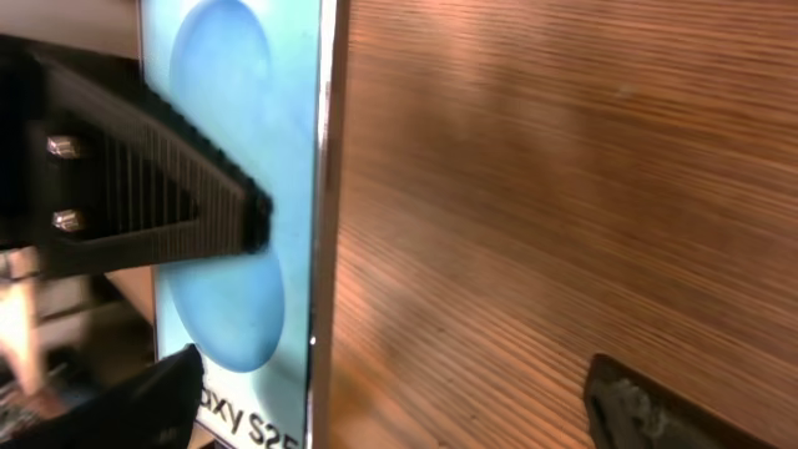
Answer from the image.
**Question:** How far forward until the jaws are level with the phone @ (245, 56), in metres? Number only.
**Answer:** 0.021

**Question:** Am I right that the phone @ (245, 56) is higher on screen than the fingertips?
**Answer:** yes

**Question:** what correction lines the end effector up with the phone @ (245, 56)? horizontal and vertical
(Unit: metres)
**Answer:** left by 0.032, up by 0.068

